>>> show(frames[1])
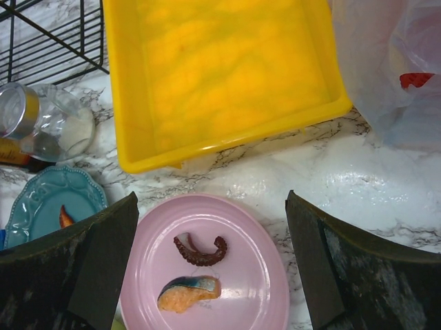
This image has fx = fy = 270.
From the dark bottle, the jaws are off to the right as seen in the photo.
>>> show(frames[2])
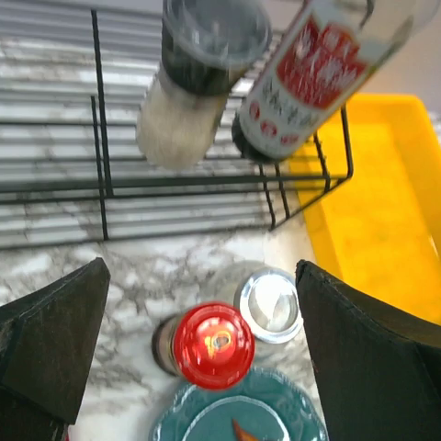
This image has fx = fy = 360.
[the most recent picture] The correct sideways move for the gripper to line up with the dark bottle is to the right.
